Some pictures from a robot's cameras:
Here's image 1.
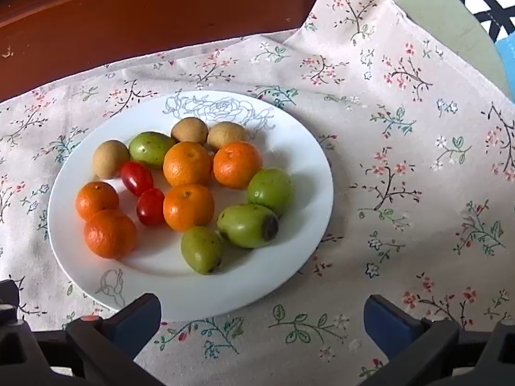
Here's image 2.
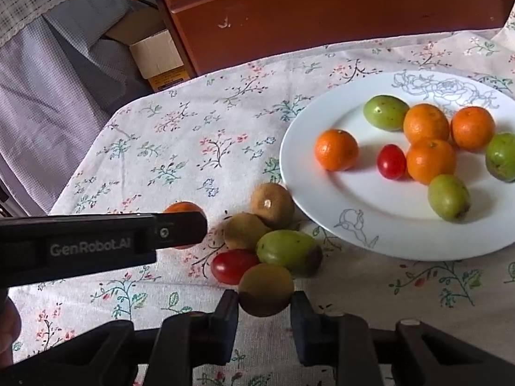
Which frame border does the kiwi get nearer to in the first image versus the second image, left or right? left
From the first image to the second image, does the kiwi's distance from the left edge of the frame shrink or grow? grow
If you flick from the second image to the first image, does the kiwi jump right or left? left
